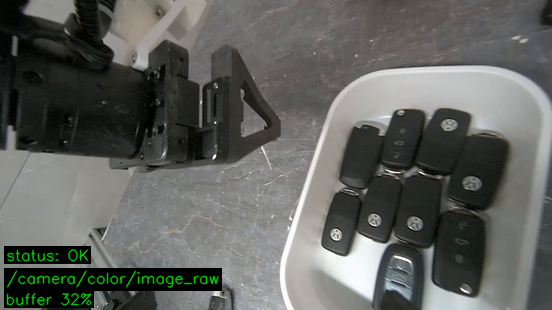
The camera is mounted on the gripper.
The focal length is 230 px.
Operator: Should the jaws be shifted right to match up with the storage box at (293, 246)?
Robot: Yes.
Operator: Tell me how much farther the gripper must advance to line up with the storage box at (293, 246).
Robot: 0.112 metres.
